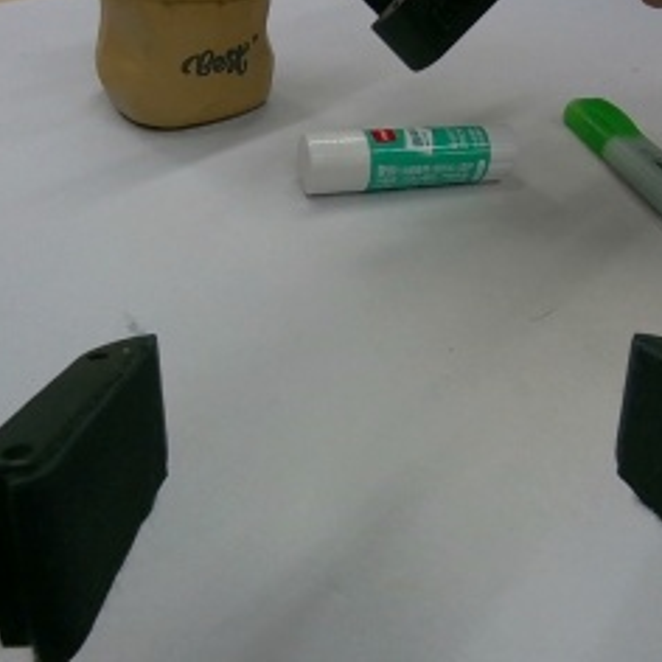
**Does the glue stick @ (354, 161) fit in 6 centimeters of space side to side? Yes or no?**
Yes.

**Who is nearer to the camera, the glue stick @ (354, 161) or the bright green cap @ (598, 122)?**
glue stick

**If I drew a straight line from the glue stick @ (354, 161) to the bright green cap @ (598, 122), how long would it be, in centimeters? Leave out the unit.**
14.8

